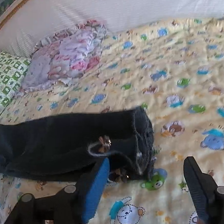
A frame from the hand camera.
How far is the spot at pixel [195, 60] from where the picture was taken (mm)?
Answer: The spot at pixel [195, 60] sits about 288 mm away.
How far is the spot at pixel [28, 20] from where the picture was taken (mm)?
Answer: The spot at pixel [28, 20] sits about 632 mm away.
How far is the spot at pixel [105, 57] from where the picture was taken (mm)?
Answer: The spot at pixel [105, 57] sits about 506 mm away.
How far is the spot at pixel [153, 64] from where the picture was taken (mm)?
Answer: The spot at pixel [153, 64] sits about 345 mm away.
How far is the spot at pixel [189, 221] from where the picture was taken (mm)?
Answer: The spot at pixel [189, 221] sits about 97 mm away.
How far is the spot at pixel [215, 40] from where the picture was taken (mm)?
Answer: The spot at pixel [215, 40] sits about 348 mm away.
